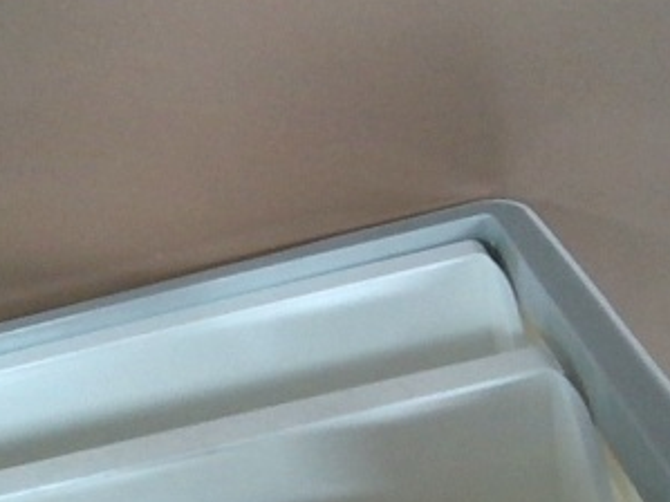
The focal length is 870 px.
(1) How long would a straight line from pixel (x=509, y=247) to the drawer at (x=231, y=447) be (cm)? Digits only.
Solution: 10.8
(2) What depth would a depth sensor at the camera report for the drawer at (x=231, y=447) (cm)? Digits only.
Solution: 22.5
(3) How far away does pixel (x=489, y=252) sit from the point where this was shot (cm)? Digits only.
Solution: 28.7
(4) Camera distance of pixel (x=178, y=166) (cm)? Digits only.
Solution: 28.6
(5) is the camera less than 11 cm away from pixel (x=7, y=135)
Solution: nope
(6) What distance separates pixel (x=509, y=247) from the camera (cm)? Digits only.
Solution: 27.4
